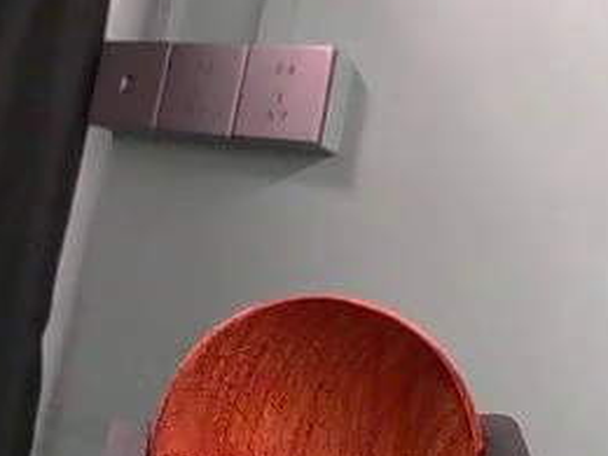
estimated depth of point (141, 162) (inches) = 35.6
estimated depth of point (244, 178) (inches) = 33.3
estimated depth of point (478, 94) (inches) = 29.6
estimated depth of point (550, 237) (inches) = 28.0
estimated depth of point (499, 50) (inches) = 29.5
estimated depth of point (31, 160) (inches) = 34.5
